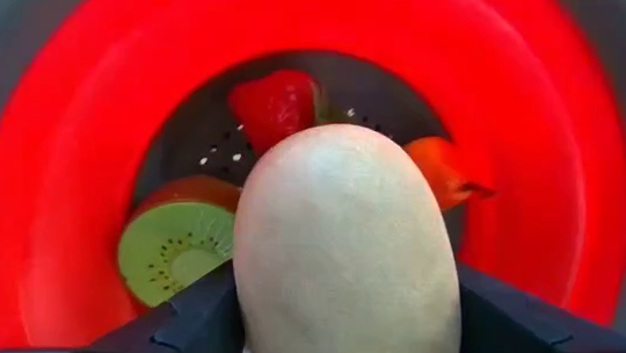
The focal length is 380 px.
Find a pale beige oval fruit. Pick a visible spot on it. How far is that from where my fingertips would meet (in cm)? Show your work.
Where the fingertips would meet: at (343, 264), depth ≈ 10.9 cm
Pale beige oval fruit: at (344, 263), depth ≈ 7.0 cm
Forward = object depth − fingertip depth = 7.0 − 10.9 = -3.9 cm
Right of the fingertips ≈ -0.4 cm
Down from the fingertips ≈ -0.7 cm
Straight-line distance = √(forward² + right² + down²) = √((-3.9)² + (-0.4)² + (-0.7)²) = 4.0 cm
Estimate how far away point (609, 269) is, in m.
0.116
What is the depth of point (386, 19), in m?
0.113
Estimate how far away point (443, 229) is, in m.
0.080
